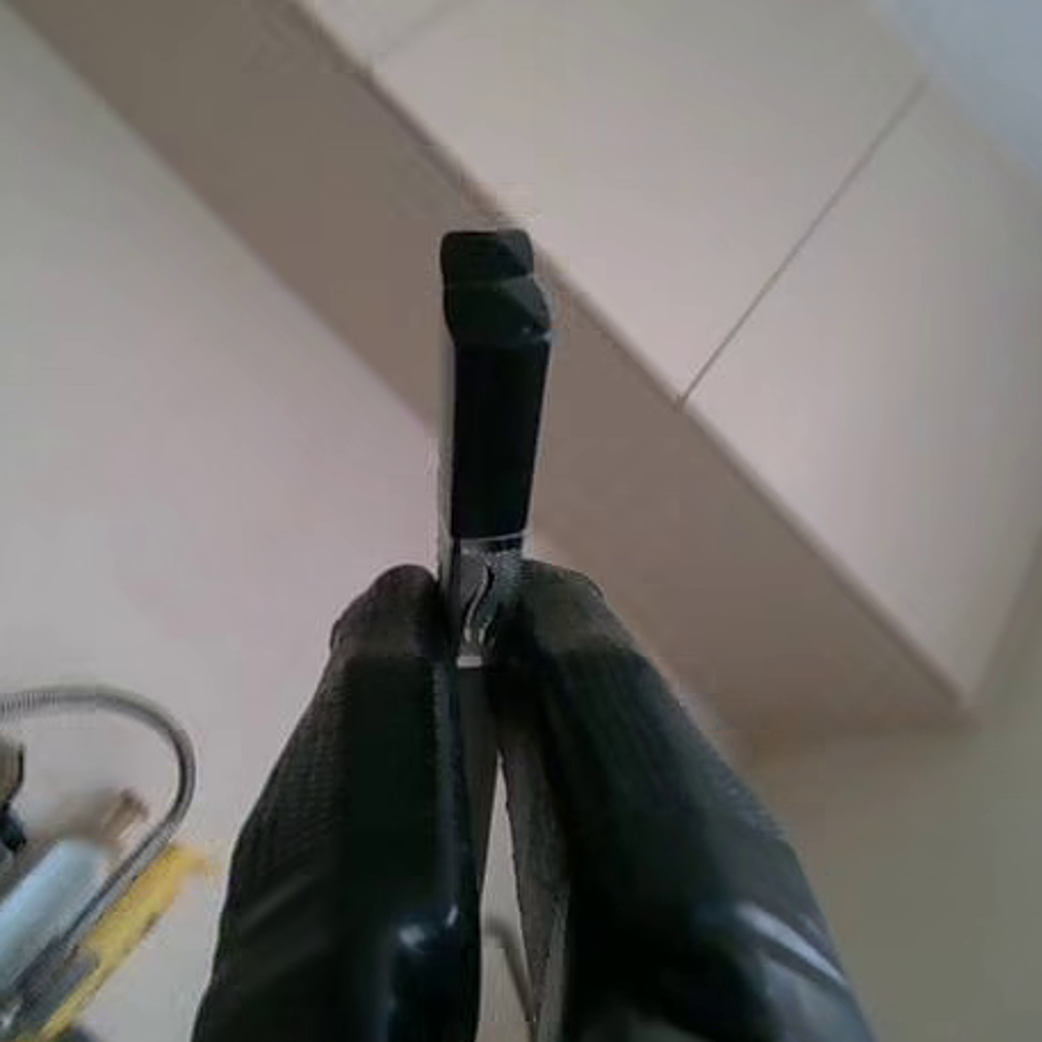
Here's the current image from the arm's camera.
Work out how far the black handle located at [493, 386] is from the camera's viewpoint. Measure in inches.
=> Around 3.0 inches.
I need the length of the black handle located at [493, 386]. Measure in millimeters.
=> Around 28 millimeters.
